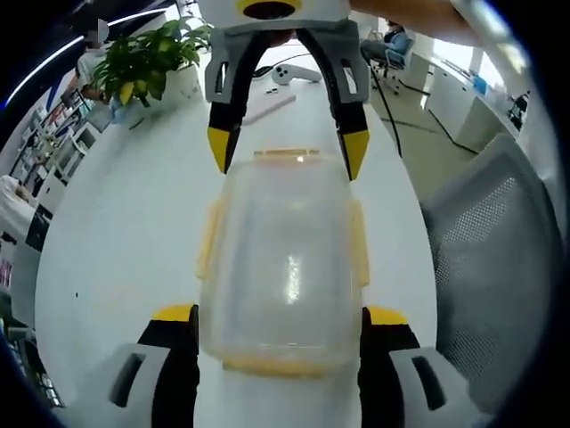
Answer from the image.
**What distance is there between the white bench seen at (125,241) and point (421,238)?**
42.6 cm.

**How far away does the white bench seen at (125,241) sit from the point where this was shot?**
22.3 cm.

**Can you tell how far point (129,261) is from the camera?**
20.5 cm.

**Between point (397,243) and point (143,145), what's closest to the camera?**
Point (397,243).

